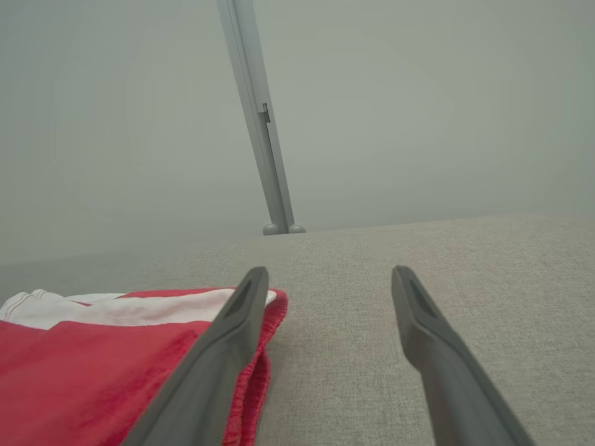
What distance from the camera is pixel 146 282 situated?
1.130 ft

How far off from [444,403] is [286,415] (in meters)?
0.143

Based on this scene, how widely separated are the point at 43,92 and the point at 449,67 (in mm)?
808

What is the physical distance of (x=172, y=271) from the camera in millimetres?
361

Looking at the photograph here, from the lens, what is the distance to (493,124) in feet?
1.837

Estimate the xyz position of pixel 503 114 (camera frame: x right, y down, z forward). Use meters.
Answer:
(0.384, -0.204, 0.549)

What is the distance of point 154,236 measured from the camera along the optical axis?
0.813 metres

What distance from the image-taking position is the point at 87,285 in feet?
1.195

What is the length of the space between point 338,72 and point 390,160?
0.632 ft

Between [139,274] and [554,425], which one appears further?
[139,274]

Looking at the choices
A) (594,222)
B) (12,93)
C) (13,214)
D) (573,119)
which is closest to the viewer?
(594,222)

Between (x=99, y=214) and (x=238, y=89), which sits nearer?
(x=238, y=89)

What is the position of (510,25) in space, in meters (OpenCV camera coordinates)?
(0.351, -0.328, 0.490)

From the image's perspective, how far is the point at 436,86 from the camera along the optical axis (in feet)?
1.810

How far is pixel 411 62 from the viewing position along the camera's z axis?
21.36 inches

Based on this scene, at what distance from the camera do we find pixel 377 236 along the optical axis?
0.360 metres

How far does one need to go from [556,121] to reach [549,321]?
52.1 centimetres

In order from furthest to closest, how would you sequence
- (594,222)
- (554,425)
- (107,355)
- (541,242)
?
1. (594,222)
2. (541,242)
3. (107,355)
4. (554,425)

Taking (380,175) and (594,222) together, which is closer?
(594,222)

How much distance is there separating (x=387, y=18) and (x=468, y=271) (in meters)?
0.463

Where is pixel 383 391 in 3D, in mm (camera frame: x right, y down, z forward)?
(53, 104, 175)

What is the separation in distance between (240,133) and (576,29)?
0.623 m

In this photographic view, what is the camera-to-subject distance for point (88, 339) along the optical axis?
0.851 ft
